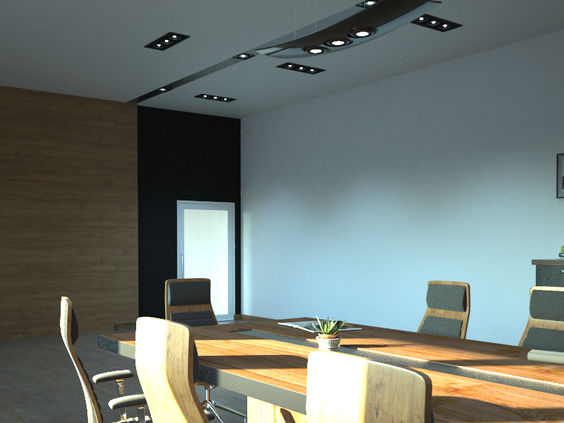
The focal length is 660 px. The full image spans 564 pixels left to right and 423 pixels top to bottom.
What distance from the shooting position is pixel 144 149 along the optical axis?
11.0 metres

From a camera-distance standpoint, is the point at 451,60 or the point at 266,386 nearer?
the point at 266,386

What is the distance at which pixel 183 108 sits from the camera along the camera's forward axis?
11.3 meters

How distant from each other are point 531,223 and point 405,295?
2055 millimetres

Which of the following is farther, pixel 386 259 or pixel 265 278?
pixel 265 278

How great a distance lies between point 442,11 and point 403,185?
2.82 metres

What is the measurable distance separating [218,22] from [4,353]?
491 centimetres

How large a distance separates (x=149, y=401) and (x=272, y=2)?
4890 mm

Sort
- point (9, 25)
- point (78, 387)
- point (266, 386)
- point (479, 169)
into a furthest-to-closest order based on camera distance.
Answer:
point (479, 169) > point (9, 25) > point (78, 387) > point (266, 386)

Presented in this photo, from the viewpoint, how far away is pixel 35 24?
22.8ft

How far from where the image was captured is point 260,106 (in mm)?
11153

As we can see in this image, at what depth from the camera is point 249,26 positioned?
7.14 meters

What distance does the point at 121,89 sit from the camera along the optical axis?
9887 mm

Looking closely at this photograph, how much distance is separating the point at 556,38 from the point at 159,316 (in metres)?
7.21

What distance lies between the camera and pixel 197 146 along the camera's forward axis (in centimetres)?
1165

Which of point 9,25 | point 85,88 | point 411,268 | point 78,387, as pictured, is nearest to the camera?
point 78,387

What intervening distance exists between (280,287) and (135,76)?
425cm

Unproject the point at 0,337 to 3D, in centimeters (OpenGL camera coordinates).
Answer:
(-411, -183, -928)

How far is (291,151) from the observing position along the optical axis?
11.0 meters

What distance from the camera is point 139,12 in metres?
6.66

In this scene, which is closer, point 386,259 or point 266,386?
point 266,386

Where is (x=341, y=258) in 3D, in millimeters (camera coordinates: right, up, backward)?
(903, -718, -9996)

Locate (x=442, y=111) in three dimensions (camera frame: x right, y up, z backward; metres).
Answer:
(2.05, 1.27, -8.63)
